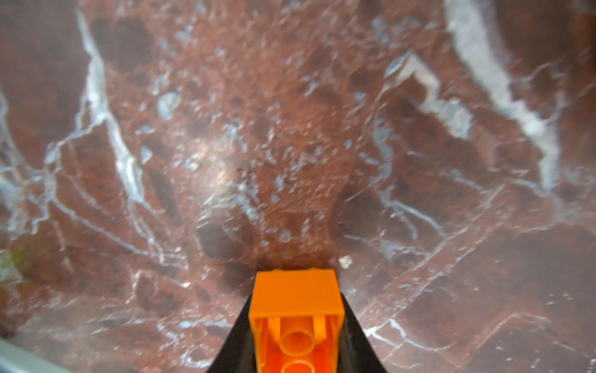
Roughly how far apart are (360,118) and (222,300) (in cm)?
9.4

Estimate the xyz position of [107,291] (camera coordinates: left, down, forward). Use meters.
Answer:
(0.085, 0.045, 0.094)

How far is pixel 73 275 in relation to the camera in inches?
3.54

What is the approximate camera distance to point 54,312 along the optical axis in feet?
0.319

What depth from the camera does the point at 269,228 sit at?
0.085 m

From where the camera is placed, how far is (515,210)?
3.36 inches

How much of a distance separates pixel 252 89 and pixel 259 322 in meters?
0.072

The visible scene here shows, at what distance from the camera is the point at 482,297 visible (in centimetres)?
10.2

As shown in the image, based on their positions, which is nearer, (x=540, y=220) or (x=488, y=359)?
(x=540, y=220)

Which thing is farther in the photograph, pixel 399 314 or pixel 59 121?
pixel 399 314

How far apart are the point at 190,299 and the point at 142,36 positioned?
0.317ft

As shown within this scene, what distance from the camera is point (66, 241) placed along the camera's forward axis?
0.084m

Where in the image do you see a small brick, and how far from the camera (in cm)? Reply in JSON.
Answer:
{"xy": [295, 303], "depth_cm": 7.3}

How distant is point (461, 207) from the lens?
0.084 metres

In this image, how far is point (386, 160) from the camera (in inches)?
3.00

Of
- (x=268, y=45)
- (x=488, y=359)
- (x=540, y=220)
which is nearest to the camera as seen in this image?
(x=268, y=45)

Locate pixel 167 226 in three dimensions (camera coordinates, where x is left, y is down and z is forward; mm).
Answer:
(51, 15, 83)
